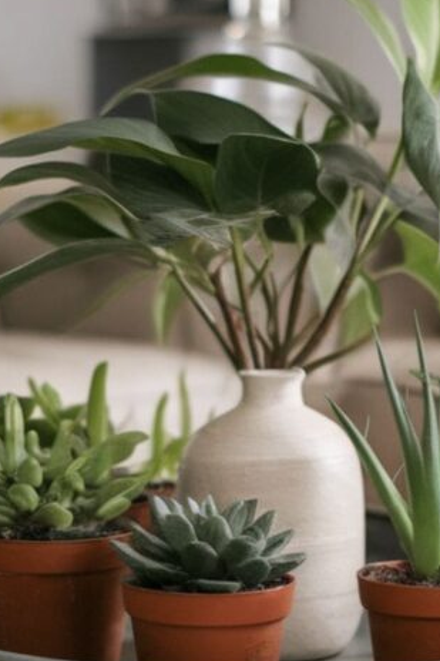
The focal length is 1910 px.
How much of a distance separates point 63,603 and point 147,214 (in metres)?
0.24

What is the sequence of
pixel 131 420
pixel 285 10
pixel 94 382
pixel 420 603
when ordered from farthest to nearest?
pixel 285 10 → pixel 131 420 → pixel 94 382 → pixel 420 603

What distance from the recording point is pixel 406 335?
2.74 metres

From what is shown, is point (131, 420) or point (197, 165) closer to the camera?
point (197, 165)

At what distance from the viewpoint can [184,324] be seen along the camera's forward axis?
2672mm

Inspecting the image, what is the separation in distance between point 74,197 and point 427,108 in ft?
0.82

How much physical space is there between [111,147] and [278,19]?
3.85m

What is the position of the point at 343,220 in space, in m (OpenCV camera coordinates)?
(0.08, -0.07, 1.23)

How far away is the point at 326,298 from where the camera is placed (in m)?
1.47

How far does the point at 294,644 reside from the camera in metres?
1.18

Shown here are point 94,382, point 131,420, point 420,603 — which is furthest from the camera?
point 131,420

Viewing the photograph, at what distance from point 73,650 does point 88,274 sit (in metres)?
1.68

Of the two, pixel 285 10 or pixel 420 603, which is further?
pixel 285 10

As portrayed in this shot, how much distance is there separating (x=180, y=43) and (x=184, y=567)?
13.4ft

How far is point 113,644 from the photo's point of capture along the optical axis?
1155 mm

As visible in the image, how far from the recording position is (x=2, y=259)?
112 inches

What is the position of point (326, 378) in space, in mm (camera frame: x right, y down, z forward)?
(135, 60, 2408)

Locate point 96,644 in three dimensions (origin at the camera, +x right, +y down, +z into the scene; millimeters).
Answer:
(-75, 189, 1145)

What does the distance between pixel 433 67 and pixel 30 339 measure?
4.63 feet

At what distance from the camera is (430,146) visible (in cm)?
112

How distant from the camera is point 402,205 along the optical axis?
4.29ft

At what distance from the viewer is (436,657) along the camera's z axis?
1073 millimetres

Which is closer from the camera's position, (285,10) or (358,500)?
(358,500)
